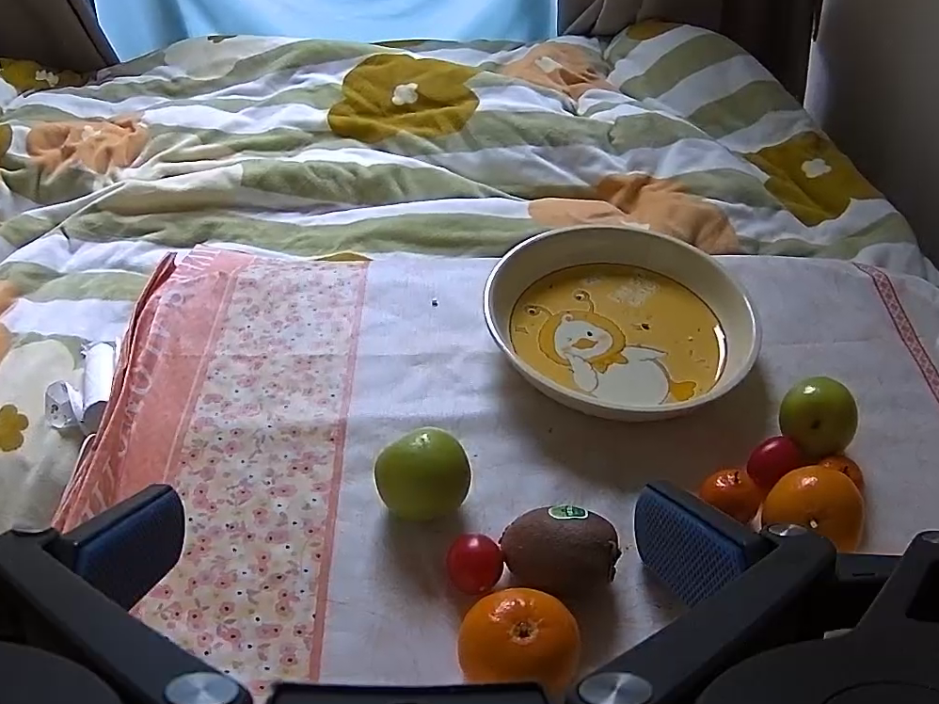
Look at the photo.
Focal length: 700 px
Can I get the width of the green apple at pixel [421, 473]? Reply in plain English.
Measured across, the green apple at pixel [421, 473] comes to 0.053 m.

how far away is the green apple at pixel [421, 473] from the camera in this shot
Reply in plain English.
The depth of the green apple at pixel [421, 473] is 0.375 m.

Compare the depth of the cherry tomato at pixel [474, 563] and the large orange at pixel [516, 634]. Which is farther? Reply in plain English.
Between the cherry tomato at pixel [474, 563] and the large orange at pixel [516, 634], the more distant from the lens is the cherry tomato.

